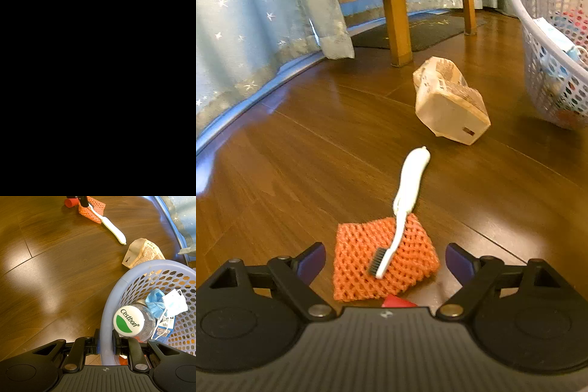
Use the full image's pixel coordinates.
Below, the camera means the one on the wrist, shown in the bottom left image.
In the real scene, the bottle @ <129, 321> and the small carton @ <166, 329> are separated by 13.4 cm, point to point.
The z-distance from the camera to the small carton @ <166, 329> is 18.3 cm.
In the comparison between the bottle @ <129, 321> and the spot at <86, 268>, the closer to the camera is the bottle @ <129, 321>.
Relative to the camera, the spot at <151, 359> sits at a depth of 6.7 cm.
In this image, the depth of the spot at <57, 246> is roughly 24.1 cm.
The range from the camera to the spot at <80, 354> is 6.7 cm.
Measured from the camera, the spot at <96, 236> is 29.4 cm away.
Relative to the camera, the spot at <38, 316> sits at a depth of 20.9 cm.
